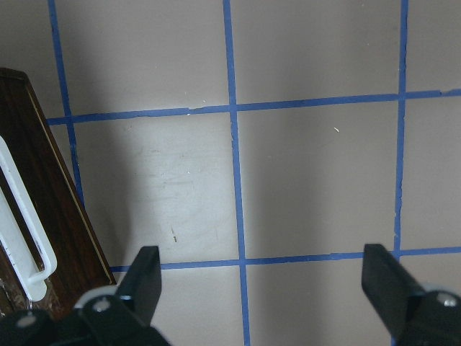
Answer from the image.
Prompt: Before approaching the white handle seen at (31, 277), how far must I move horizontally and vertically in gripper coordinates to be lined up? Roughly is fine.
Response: The sideways and vertical offset from the gripper's axis to the white handle seen at (31, 277) is 23 centimeters left and 11 centimeters down.

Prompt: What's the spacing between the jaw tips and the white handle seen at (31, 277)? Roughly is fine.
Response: The white handle seen at (31, 277) is 31 centimeters away.

